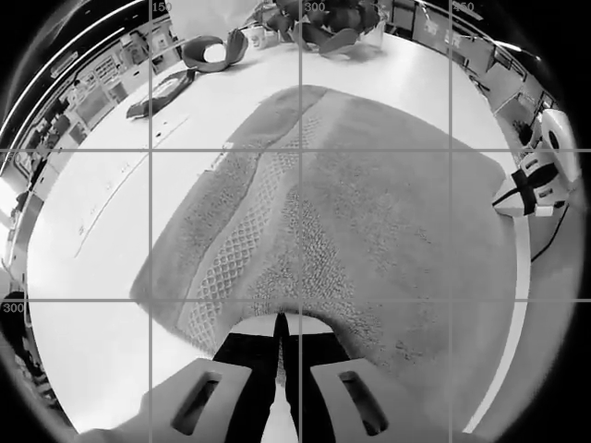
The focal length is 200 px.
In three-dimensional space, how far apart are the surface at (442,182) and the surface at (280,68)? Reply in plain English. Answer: Just about 13.9 inches.
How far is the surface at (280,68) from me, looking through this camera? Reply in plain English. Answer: Maybe 11.9 inches.
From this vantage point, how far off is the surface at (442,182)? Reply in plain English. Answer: 6.1 inches from the camera.
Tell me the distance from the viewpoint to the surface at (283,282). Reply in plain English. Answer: Depth: 4.9 inches.
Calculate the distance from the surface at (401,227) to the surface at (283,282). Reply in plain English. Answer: About 3.9 inches.
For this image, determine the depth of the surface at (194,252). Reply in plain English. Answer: Maybe 5.4 inches.
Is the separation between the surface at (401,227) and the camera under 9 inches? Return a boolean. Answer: True
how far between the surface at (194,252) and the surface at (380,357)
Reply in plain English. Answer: roughly 6.1 inches
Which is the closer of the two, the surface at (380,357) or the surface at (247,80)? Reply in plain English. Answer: That would be the surface at (380,357).
